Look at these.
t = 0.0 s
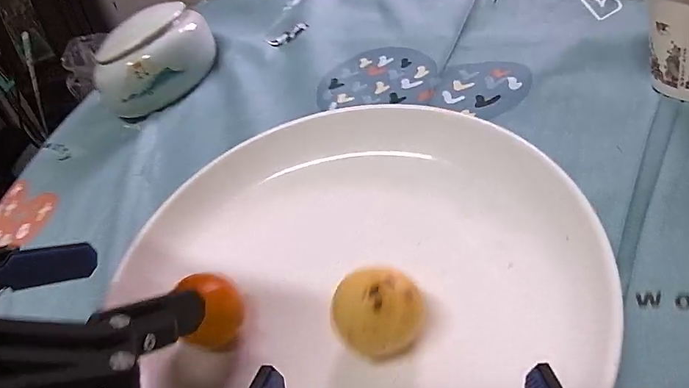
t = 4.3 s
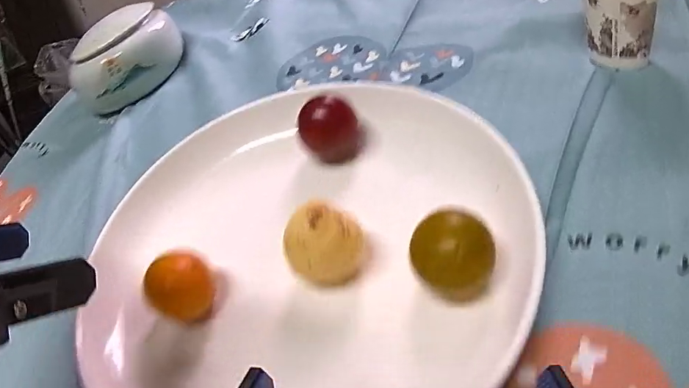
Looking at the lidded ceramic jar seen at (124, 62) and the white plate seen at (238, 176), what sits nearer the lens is the white plate.
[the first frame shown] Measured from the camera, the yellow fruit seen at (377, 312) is 0.181 meters away.
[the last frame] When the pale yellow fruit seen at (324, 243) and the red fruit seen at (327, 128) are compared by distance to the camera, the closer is the pale yellow fruit.
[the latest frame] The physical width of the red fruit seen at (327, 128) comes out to 0.037 meters.
